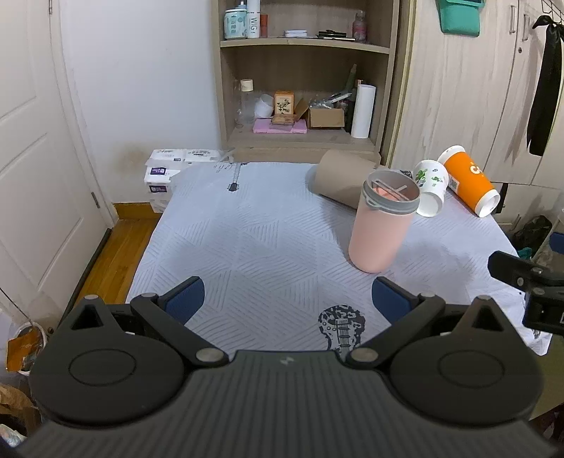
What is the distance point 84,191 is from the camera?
1100mm

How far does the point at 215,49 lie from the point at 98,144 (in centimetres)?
94.4

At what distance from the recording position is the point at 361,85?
2.343 ft

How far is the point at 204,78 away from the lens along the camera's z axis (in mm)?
940

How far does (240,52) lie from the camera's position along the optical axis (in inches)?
31.91

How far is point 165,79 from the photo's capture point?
3.053 ft

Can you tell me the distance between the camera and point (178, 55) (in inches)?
34.07

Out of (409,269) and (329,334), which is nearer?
(329,334)

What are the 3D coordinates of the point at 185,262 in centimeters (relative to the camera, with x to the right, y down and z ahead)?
(-12.4, 5.5, 31.1)

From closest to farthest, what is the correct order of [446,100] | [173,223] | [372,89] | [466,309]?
1. [466,309]
2. [173,223]
3. [446,100]
4. [372,89]

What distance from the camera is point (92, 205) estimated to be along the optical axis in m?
1.177

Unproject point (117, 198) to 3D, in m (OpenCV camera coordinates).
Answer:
(-0.993, -0.121, 1.325)

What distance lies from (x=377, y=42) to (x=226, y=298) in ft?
2.675

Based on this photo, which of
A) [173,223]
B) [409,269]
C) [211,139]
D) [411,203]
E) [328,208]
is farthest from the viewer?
[211,139]

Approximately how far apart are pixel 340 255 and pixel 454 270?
16.7 centimetres

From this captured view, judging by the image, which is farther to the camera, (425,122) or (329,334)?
(425,122)

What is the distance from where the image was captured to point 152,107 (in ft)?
3.307

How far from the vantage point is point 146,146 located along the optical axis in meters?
1.130

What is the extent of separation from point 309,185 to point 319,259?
0.538 feet

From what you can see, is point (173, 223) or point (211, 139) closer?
point (173, 223)

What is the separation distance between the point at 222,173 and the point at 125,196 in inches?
46.41

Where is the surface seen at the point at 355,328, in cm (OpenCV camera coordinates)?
(7.3, 11.4, 25.1)

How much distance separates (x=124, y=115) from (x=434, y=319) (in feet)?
4.432
